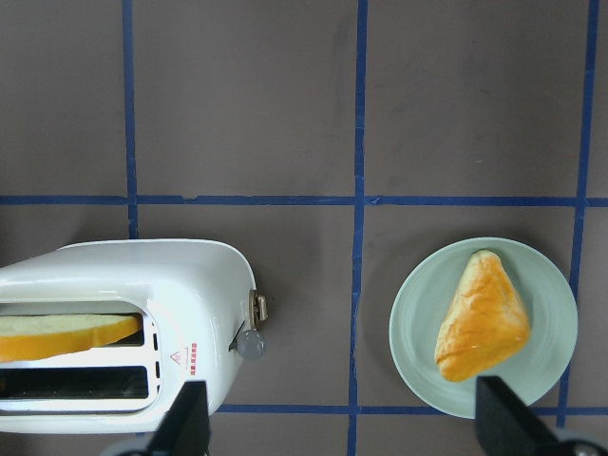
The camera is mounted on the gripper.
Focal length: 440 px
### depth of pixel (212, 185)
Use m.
around 0.475 m

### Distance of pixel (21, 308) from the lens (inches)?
around 13.0 in

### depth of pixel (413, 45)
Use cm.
around 45.4 cm

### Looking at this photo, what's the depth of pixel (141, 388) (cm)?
around 34.5 cm

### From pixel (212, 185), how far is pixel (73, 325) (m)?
around 0.223 m

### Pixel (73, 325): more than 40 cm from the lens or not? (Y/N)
N

